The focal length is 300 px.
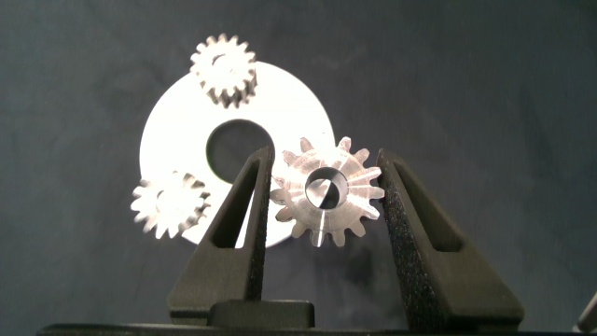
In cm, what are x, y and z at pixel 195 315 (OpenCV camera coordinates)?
(-2.2, 3.2, 6.4)

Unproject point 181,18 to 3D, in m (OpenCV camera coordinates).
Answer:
(-0.090, -0.115, 0.232)

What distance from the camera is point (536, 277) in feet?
0.791

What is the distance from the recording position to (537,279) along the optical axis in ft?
0.791

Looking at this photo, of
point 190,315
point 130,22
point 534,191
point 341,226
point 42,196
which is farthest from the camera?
point 534,191

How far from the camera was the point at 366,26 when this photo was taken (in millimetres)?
249

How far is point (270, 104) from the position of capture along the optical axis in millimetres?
227

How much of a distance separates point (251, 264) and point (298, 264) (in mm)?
156

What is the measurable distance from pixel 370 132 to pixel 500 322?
18.5 centimetres

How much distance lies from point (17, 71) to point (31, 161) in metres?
0.067

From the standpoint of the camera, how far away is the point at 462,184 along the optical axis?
24.2cm

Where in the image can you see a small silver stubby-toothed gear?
(326, 189)

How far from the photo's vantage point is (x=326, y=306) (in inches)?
8.64

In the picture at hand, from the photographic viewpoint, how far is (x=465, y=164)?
0.245m

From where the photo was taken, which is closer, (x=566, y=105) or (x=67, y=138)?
(x=67, y=138)

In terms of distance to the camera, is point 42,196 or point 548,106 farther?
point 548,106

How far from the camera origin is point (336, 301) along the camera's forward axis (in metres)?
0.221

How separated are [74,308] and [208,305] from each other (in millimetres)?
198
